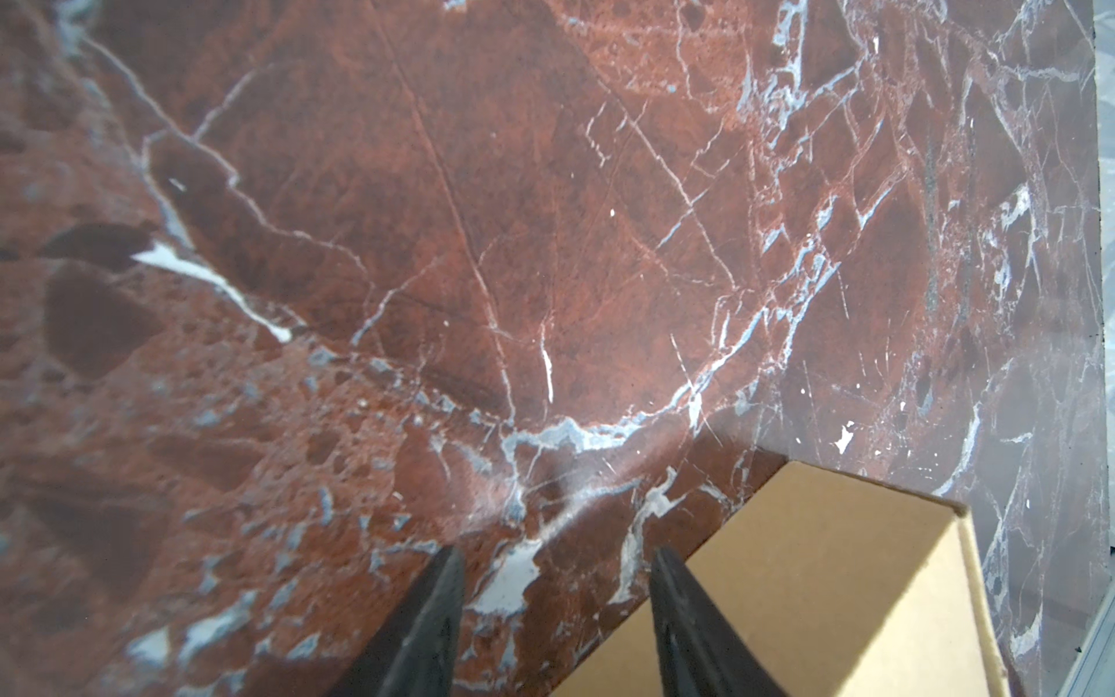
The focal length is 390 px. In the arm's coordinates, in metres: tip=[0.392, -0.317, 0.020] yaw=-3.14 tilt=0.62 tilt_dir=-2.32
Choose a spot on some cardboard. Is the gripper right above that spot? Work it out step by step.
Cardboard: pixel (842, 577)
Going straight down, the gripper lands at: (529, 545)
Gap right in the picture: about 0.076 m
Gap up in the picture: about -0.008 m
Picture right, in the arm's axes = (cos(yaw), sin(yaw)) = (cos(-3.14), sin(-3.14)) = (-1.000, -0.002)
Picture up, in the arm's axes = (-sin(yaw), cos(yaw)) = (0.002, -1.000)
Move = gap right * picture right + gap up * picture up = 0.076 * (-1.000, -0.002) + (-0.008) * (0.002, -1.000) = (-0.076, 0.008) m
Goal = tip + move = (0.392, -0.317) + (-0.076, 0.008) = (0.316, -0.309) m
Distance to move = sqrt((-0.076)^2 + 0.008^2) = 0.076 m
Lined up (within 0.02 m)? 0.076 >= 0.02, so no
